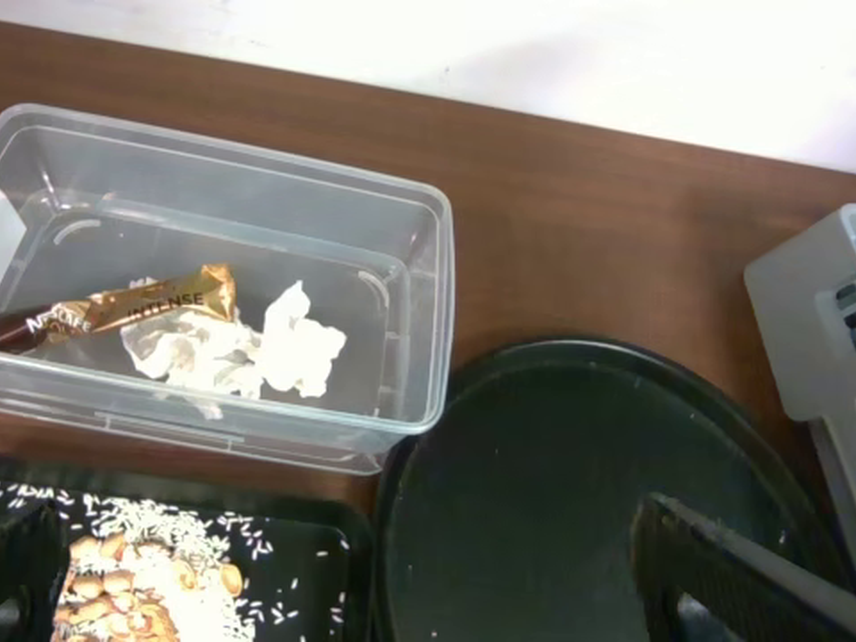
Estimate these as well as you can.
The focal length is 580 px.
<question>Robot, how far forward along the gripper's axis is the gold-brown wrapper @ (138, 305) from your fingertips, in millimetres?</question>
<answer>About 300 millimetres.</answer>
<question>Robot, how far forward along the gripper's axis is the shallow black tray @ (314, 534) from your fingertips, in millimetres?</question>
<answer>About 218 millimetres.</answer>
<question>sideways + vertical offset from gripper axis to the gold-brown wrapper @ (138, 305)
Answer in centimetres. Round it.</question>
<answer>It's 15 centimetres to the left and 10 centimetres down.</answer>
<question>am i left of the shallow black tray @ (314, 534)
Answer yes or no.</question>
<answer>no</answer>
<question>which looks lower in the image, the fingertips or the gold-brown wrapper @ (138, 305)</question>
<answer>In the image, the fingertips appear lower than the gold-brown wrapper @ (138, 305).</answer>
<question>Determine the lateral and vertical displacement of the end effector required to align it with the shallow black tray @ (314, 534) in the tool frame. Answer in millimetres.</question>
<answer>The in-plane displacement from the gripper axis to the shallow black tray @ (314, 534) amounts to 25 millimetres to the left and 229 millimetres down.</answer>
